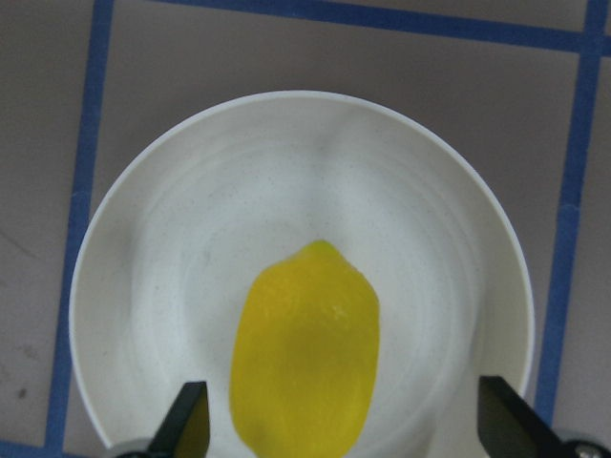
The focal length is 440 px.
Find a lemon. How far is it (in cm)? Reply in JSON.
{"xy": [304, 363], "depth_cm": 15.7}
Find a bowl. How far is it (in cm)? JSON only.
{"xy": [262, 176], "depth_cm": 20.9}
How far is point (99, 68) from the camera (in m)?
0.218
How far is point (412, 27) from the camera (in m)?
0.209
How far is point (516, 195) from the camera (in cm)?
20.9
